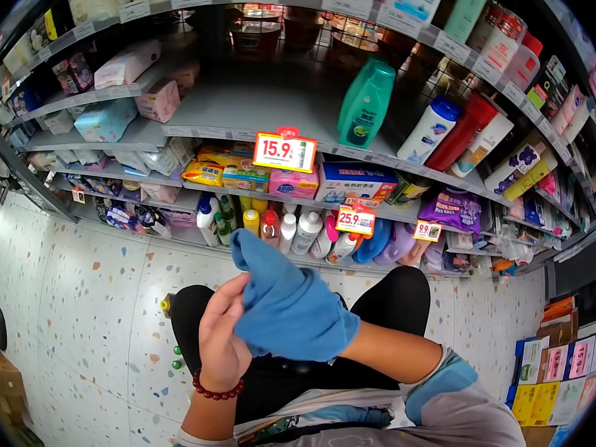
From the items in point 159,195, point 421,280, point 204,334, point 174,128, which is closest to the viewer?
point 204,334

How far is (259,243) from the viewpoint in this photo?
0.251m

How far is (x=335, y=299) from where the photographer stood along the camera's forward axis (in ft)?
0.899

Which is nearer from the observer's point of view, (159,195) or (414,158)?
(414,158)

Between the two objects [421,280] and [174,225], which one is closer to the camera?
[421,280]

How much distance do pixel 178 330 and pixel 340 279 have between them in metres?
0.727

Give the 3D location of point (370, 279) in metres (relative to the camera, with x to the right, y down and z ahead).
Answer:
(0.334, 0.255, 0.995)

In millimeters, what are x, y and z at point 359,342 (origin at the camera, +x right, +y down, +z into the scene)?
(81, 155, 263)

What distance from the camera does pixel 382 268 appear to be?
894mm

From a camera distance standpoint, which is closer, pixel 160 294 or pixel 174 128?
pixel 174 128

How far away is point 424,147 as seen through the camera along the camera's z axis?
351mm

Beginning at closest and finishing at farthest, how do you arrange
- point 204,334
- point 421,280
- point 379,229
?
1. point 204,334
2. point 421,280
3. point 379,229

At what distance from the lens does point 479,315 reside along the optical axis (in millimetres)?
991

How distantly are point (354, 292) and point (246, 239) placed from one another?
804 mm

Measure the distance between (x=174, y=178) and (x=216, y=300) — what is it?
407 millimetres

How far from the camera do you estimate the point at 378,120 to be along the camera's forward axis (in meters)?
0.322

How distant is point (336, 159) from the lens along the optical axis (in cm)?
50.3

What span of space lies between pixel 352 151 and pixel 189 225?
0.702 meters

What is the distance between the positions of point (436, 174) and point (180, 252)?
0.969 meters

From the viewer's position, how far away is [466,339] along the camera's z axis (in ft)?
2.970

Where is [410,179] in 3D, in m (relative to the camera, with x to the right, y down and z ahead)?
(0.279, -0.108, 0.511)

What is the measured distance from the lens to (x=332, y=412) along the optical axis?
0.332 meters

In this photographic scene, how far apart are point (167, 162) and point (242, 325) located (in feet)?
1.414
